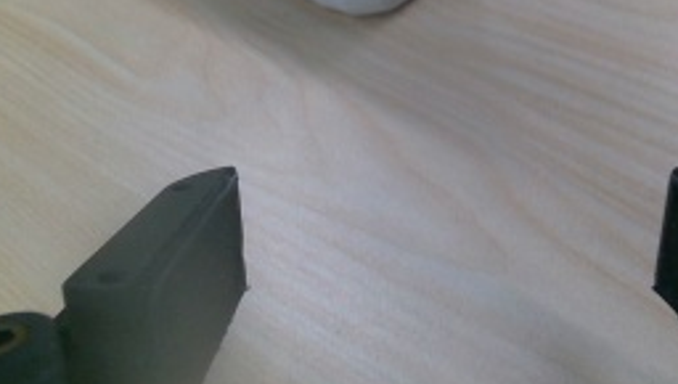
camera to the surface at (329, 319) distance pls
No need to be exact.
approximately 15 centimeters
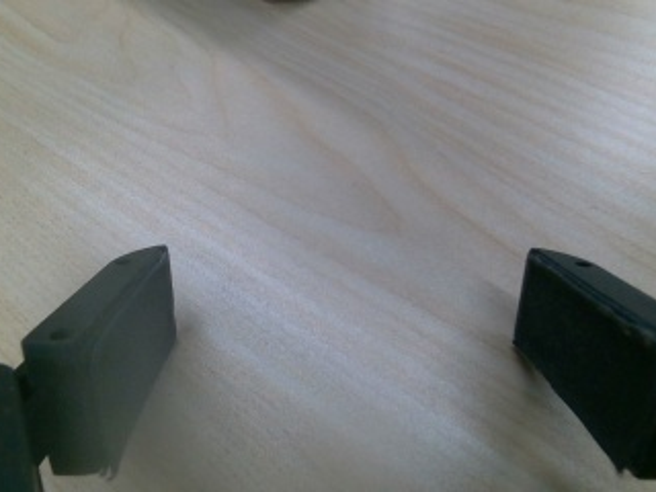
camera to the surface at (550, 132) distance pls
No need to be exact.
approximately 14 centimeters
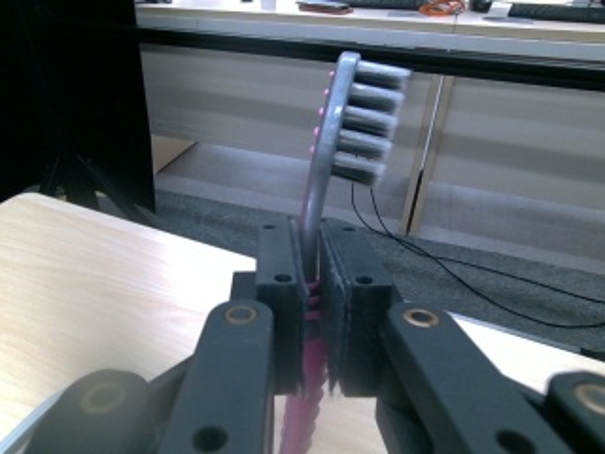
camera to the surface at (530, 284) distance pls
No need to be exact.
approximately 144 centimeters
